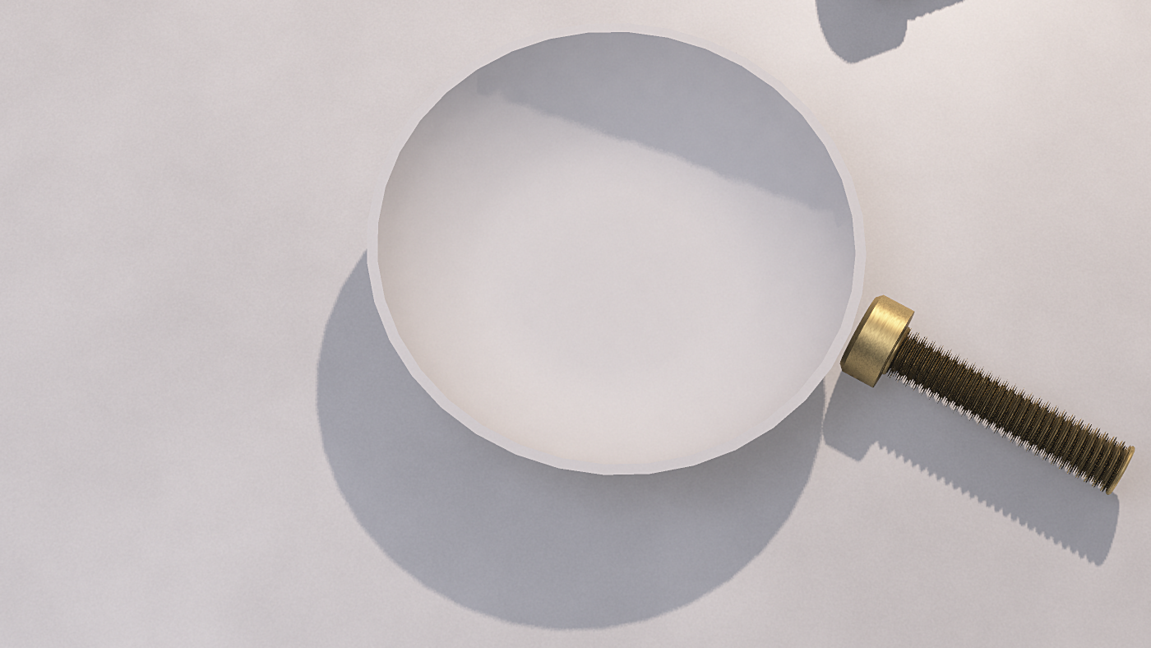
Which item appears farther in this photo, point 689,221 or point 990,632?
point 689,221

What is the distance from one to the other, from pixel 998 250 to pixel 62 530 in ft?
0.927

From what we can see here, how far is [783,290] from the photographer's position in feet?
2.010

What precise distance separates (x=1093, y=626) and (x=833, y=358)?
10.3cm

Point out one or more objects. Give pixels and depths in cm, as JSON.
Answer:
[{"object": "bolt", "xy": [978, 394], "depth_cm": 59.2}]

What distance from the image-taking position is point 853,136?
645 millimetres

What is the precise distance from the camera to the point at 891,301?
0.600 m

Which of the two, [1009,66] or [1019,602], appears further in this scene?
[1009,66]

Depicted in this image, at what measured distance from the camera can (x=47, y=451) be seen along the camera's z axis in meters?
0.599

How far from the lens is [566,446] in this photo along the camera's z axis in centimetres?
58.4

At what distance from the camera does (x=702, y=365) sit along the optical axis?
0.610m

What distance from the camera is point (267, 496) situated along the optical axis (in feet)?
1.952

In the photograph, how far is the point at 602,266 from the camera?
0.621m

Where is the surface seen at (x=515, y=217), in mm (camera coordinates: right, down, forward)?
(-18, -31, 627)

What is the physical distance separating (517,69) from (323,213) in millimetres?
72

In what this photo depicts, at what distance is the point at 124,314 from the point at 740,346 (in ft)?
0.585

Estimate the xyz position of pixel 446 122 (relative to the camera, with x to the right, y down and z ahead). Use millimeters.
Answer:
(-37, -58, 616)
